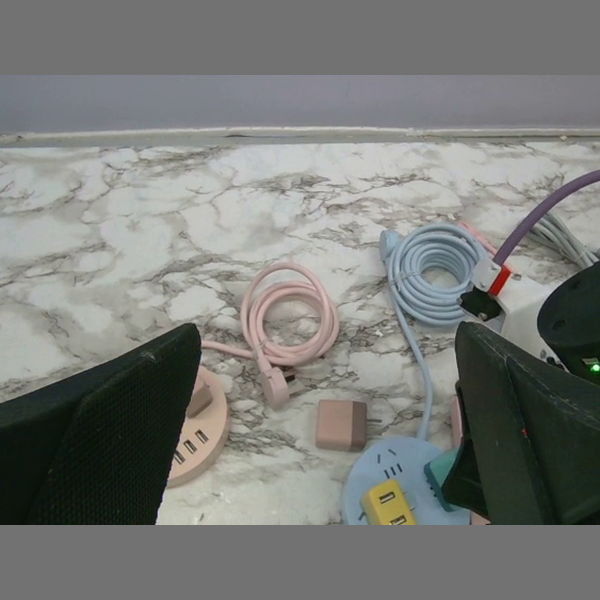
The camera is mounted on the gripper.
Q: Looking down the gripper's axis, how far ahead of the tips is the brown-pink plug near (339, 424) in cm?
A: roughly 8.4 cm
